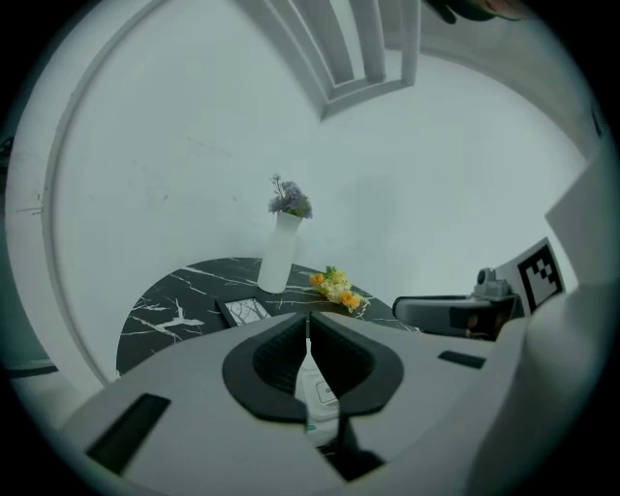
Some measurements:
> For point 205,152 and point 317,144, whose distance to the camera is larger? Tell me briefly.
I think point 317,144.
> Camera distance of point 379,318? Tell me briefly.
The camera is 0.445 m from point 379,318.
> For this photo, is point 180,201 or point 205,320 closer to the camera? Tell me briefly.
Point 205,320 sits closer.
> Estimate the real-world distance between point 404,275 and point 205,152. Tell me briefly.
I'd say 0.898 m.
> Depth to point 404,275, please. Tell me briefly.
The camera is 0.600 m from point 404,275.
> For this image, determine the depth of point 281,155. Tell me briefly.
That's 0.619 m.
> dist point 180,201 to point 317,144? Tell me briefly.
My estimate is 0.788 m.
> Please determine how far apart point 281,155 and point 205,320 are. Tell me briefly.
roughly 0.693 m
